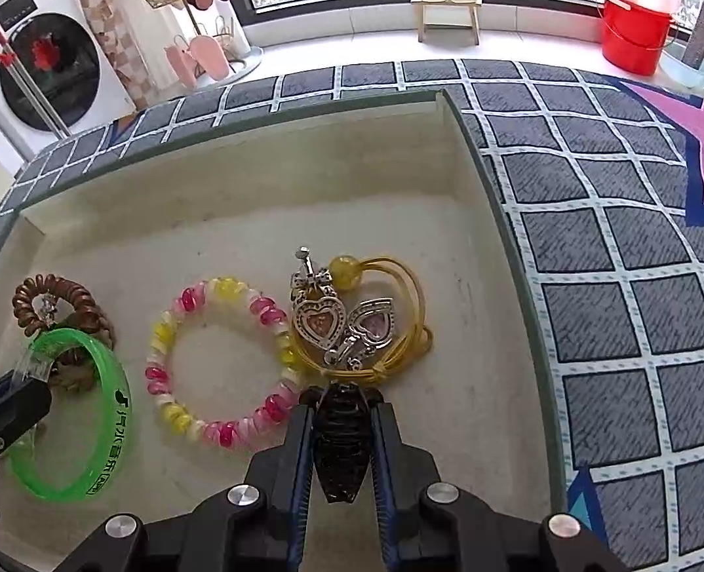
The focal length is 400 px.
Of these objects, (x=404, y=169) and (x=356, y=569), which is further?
(x=404, y=169)

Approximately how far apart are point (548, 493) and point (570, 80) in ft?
0.861

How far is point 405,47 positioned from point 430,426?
1.650 meters

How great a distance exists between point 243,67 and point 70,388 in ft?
5.663

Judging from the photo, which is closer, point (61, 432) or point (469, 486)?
point (469, 486)

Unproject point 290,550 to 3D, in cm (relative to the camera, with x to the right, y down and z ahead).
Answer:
(-1.1, 4.7, 6.1)

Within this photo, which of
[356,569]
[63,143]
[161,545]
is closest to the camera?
[161,545]

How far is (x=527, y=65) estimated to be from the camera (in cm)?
23.8

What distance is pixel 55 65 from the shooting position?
3.351 feet

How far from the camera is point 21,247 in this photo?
21.1 cm

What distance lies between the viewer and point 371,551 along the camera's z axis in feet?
0.342

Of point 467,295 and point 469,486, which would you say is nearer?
point 469,486

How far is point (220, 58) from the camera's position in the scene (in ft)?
4.634

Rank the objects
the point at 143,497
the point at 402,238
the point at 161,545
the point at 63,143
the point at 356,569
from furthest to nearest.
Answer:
the point at 63,143, the point at 402,238, the point at 143,497, the point at 356,569, the point at 161,545

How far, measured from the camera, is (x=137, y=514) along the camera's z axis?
4.65 inches

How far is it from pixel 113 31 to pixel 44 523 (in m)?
1.827

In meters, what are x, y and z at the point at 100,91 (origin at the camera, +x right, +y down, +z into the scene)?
(-1.014, -0.825, 1.279)

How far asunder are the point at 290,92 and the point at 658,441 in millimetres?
287

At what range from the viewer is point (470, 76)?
9.30 inches

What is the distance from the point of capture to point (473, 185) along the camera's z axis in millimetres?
149

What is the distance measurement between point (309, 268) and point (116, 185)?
0.468ft

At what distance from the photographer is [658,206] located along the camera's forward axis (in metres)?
0.159

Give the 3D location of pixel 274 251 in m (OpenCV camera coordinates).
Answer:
(-0.034, -0.015, 0.175)
